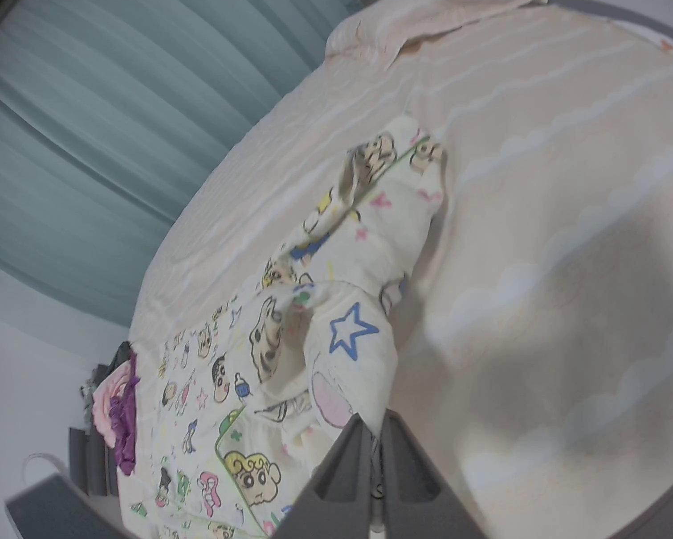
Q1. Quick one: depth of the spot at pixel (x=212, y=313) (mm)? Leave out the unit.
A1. 298

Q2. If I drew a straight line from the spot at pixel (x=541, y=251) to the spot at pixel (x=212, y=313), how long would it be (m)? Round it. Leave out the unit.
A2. 0.35

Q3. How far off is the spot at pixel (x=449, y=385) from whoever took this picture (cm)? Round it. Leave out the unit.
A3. 9

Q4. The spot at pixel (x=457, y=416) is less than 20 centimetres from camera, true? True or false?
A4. True.

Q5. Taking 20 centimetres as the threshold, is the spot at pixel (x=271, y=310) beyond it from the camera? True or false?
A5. False.

